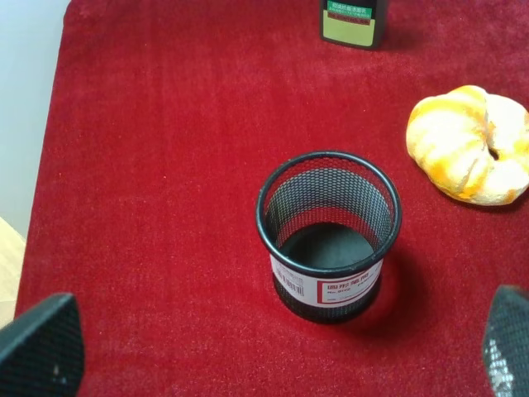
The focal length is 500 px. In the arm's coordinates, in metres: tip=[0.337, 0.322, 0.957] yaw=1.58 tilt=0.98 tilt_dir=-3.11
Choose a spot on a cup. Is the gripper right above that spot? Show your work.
Cup: at (328, 240)
Spot straight below the gripper: below the picture
Offset right in the picture ≈ 0.036 m
Offset up in the picture ≈ 0.148 m
Picture right, in the arm's axes = (cos(yaw), sin(yaw)) = (cos(1.58), sin(1.58)) = (-0.009, 1.000)
Picture up, in the arm's axes = (-sin(yaw), cos(yaw)) = (-1.000, -0.009)
Move = offset right × picture right + offset up × picture up = 0.036 × (-0.009, 1.000) + 0.148 × (-1.000, -0.009) = (-0.148, 0.035) m
Goal = tip + move = (0.337, 0.322) + (-0.148, 0.035) = (0.189, 0.357) m
Distance to move = √((-0.148)² + 0.035²) = 0.152 m
Lined up (within 0.02 m)? 0.152 ≥ 0.02, so no
